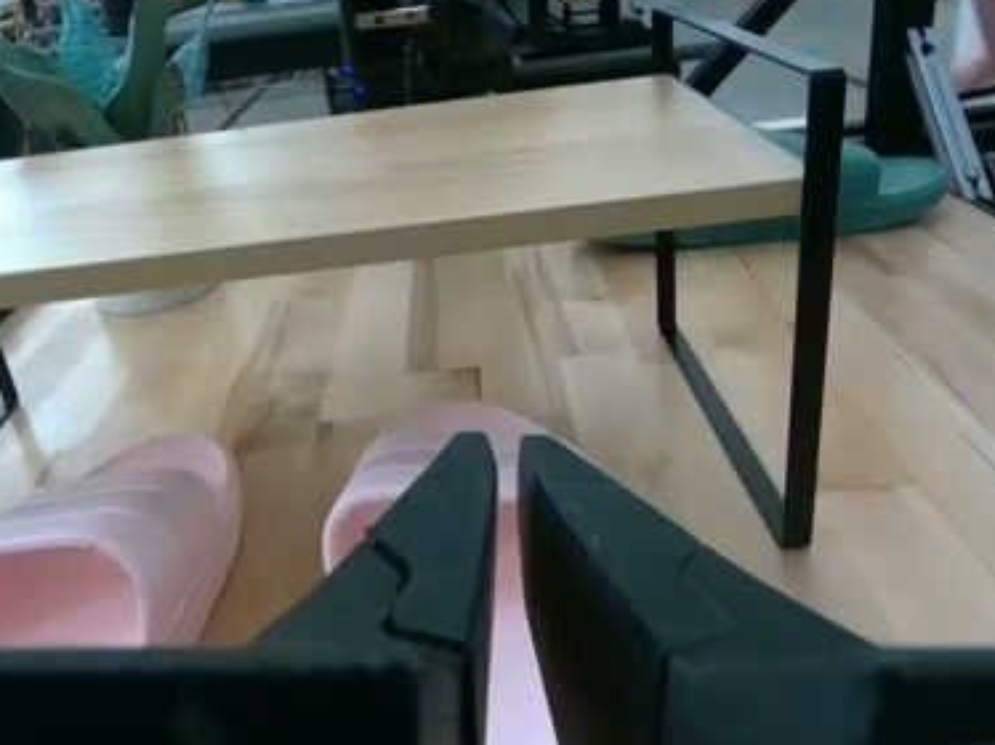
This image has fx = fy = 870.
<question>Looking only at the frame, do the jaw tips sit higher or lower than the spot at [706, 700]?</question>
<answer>higher</answer>
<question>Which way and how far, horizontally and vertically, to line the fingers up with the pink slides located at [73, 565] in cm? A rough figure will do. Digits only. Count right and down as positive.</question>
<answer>[-16, 16]</answer>
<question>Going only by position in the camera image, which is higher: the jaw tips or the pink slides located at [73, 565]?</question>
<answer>the jaw tips</answer>
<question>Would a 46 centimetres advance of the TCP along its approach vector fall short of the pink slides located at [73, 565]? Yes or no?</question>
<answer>no</answer>
